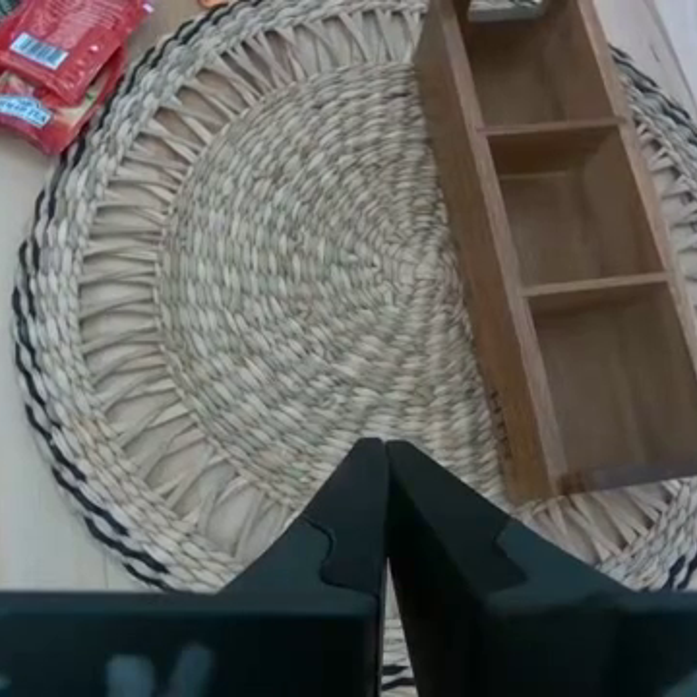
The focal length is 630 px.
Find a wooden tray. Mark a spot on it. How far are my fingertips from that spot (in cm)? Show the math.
Where the fingertips would meet: at (385, 461), depth ≈ 10.9 cm
Wooden tray: at (585, 328), depth ≈ 30.0 cm
Forward = object depth - fingertip depth = 30.0 - 10.9 = 19.1 cm
Right of the fingertips ≈ 11.4 cm
Down from the fingertips ≈ -3.1 cm
Total distance = √(forward² + right² + down²) = √(19.1² + 11.4² + (-3.1)²) = 22.5 cm
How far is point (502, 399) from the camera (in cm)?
28.7
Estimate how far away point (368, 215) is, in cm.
32.1
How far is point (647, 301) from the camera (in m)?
0.28
